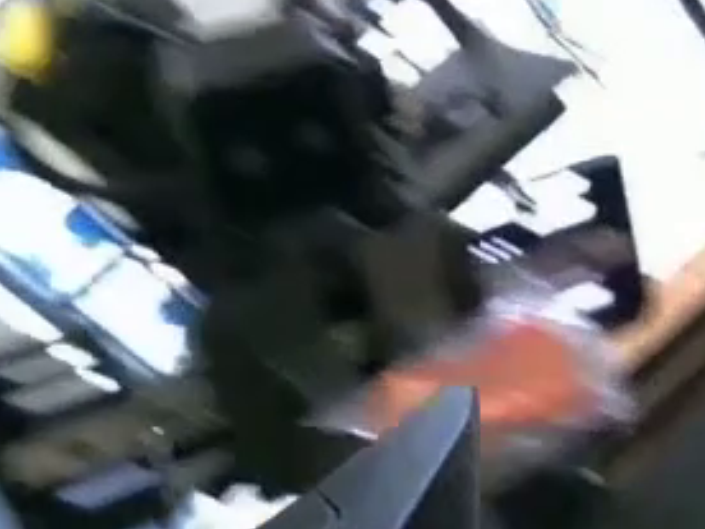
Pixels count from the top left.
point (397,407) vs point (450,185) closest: point (397,407)
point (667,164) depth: 277.0 cm
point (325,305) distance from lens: 21.8 cm
